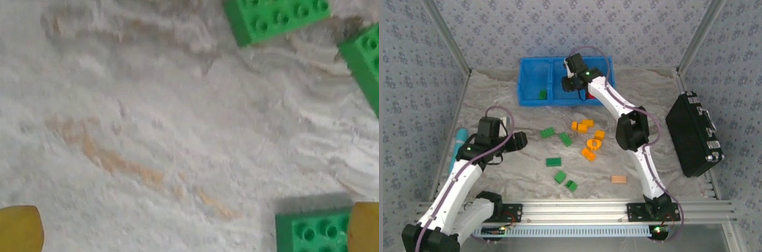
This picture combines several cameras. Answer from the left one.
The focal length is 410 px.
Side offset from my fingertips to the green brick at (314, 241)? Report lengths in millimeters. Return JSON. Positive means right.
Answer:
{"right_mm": 72}
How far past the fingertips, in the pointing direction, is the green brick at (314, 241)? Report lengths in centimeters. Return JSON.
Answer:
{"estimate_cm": 10.4}
